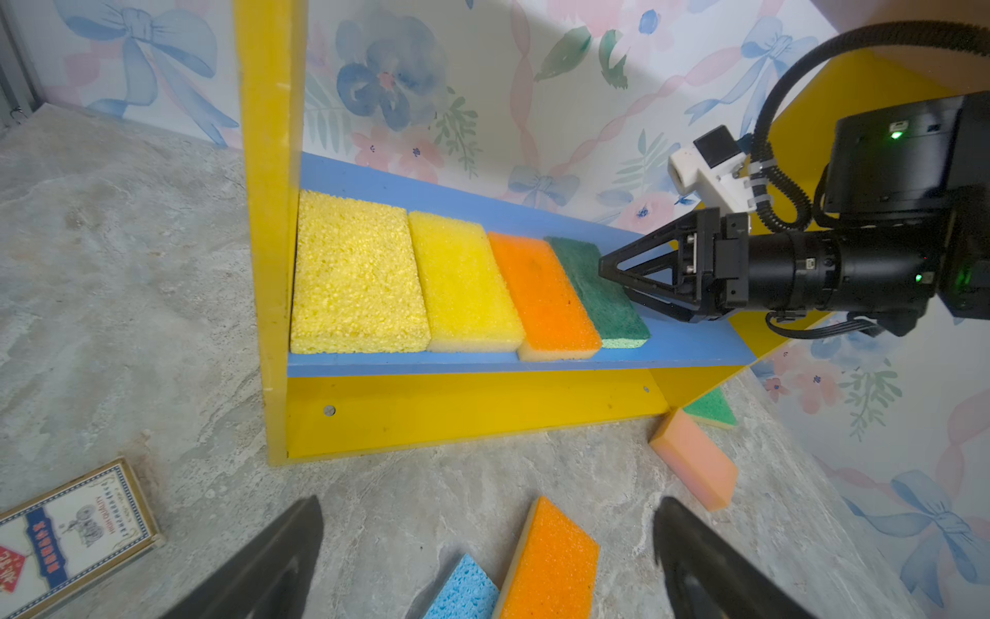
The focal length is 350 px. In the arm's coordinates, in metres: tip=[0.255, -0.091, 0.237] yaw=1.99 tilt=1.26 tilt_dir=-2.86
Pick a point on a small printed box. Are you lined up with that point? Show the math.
Small printed box: at (101, 523)
Going straight down, the gripper lands at: (358, 615)
Offset right in the image ≈ -0.164 m
Offset up in the image ≈ 0.034 m
Image right, in the arm's axes = (cos(yaw), sin(yaw)) = (cos(1.99), sin(1.99)) = (-0.407, 0.913)
Image up, in the arm's axes = (-sin(yaw), cos(yaw)) = (-0.913, -0.407)
Move = offset right × image right + offset up × image up = -0.164 × (-0.407, 0.913) + 0.034 × (-0.913, -0.407) = (0.036, -0.164) m
Goal = tip + move = (0.255, -0.091) + (0.036, -0.164) = (0.291, -0.255) m
Distance to move = √(0.036² + (-0.164)²) = 0.168 m
Lined up (within 0.02 m)? 0.168 ≥ 0.02, so no
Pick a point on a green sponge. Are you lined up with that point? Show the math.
Green sponge: at (624, 331)
Going straight down, the gripper lands at: (358, 615)
Offset right in the image ≈ 0.158 m
Offset up in the image ≈ 0.170 m
Image right, in the arm's axes = (cos(yaw), sin(yaw)) = (cos(1.99), sin(1.99)) = (-0.407, 0.913)
Image up, in the arm's axes = (-sin(yaw), cos(yaw)) = (-0.913, -0.407)
Move = offset right × image right + offset up × image up = 0.158 × (-0.407, 0.913) + 0.170 × (-0.913, -0.407) = (-0.220, 0.075) m
Goal = tip + move = (0.255, -0.091) + (-0.220, 0.075) = (0.035, -0.016) m
Distance to move = √((-0.220)² + 0.075²) = 0.232 m
Lined up (within 0.02 m)? 0.232 ≥ 0.02, so no
